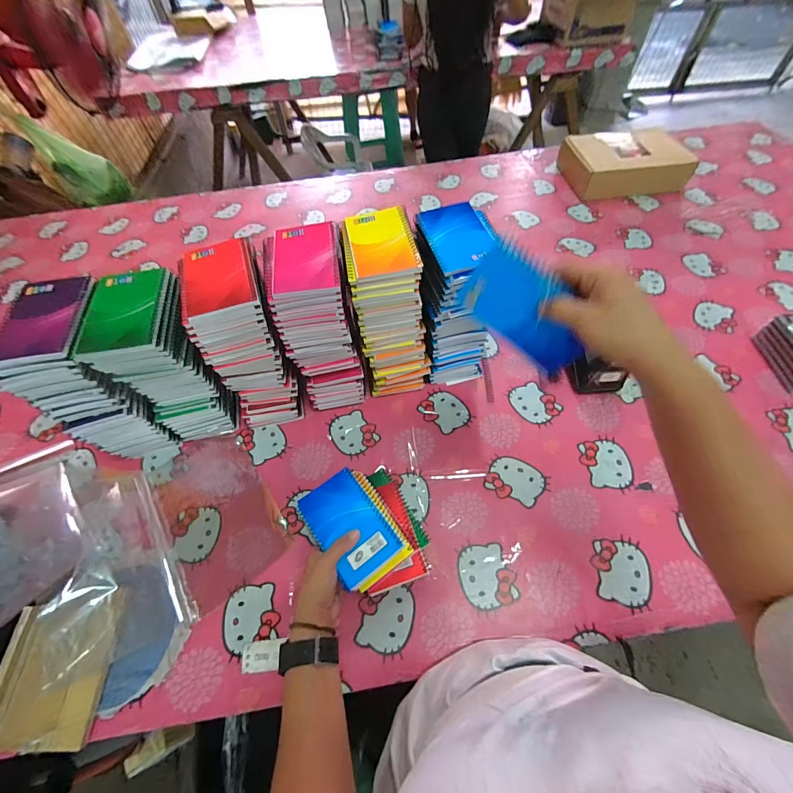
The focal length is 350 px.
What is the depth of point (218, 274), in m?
0.429
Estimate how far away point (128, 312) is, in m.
0.410
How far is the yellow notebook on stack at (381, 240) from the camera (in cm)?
45.5
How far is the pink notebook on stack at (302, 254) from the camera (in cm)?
44.4
